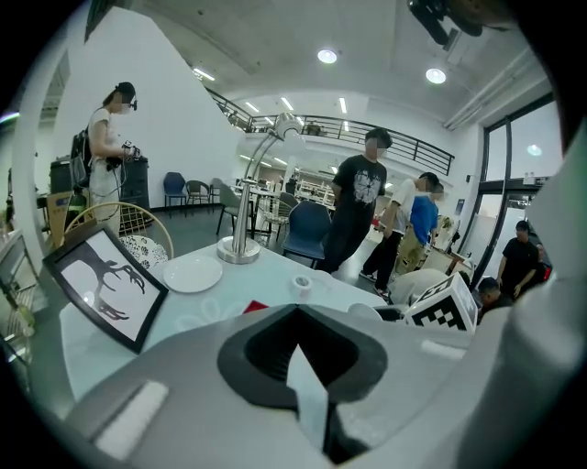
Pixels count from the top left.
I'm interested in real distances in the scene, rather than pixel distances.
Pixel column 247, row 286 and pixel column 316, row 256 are 90.0 cm apart.
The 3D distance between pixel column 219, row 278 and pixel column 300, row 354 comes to 25.3 cm.
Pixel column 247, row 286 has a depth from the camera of 33.3 cm.
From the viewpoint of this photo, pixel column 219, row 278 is 31.6 cm away.
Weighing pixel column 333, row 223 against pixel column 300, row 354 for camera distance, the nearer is pixel column 300, row 354.
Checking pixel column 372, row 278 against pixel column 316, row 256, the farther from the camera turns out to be pixel column 372, row 278.
